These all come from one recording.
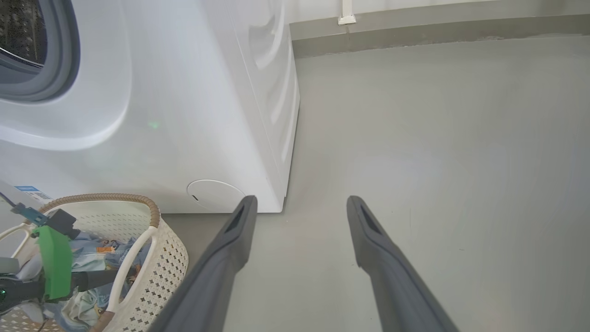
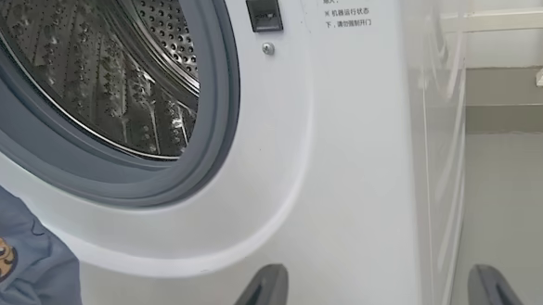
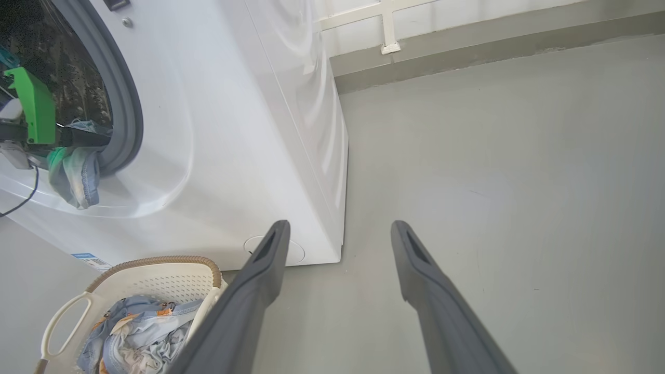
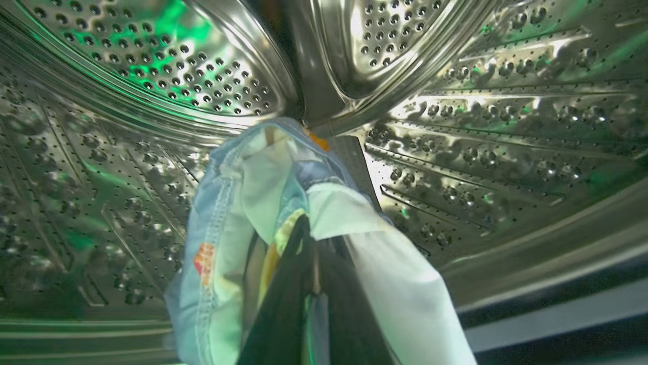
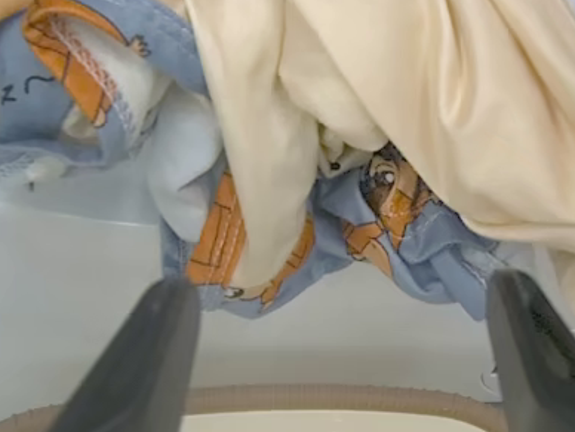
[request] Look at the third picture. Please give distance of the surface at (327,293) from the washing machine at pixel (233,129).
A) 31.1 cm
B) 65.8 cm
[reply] A
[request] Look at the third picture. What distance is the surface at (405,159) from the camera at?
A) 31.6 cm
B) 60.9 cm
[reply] B
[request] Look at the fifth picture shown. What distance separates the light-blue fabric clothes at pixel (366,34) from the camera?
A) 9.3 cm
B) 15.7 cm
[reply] B
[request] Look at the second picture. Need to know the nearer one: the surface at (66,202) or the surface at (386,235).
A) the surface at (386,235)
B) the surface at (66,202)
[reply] A
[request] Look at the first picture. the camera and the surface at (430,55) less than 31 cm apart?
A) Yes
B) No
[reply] B
